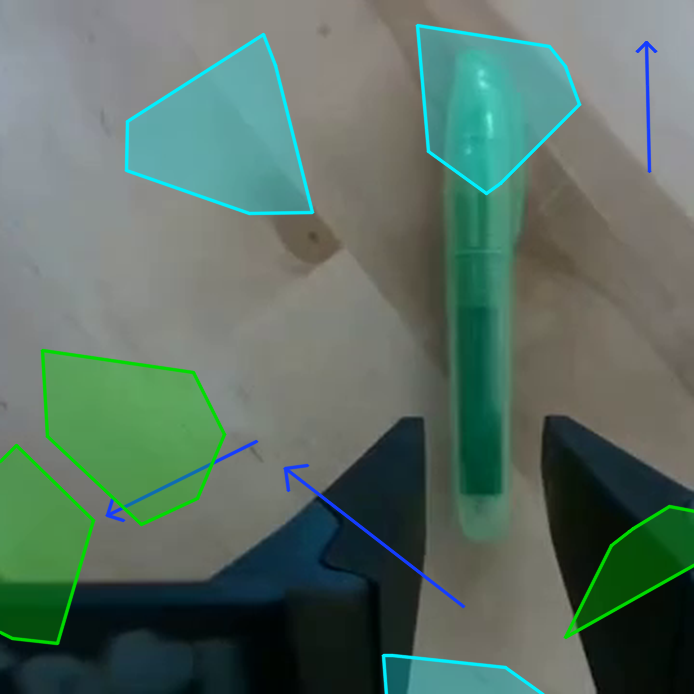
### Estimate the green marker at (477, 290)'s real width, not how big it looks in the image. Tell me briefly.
In reality, the green marker at (477, 290) is 0.012 metres wide.

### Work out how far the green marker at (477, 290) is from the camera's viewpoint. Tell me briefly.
The depth of the green marker at (477, 290) is 0.116 metres.

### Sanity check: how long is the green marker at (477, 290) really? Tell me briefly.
Physically, the green marker at (477, 290) is about 0.095 metres in length.

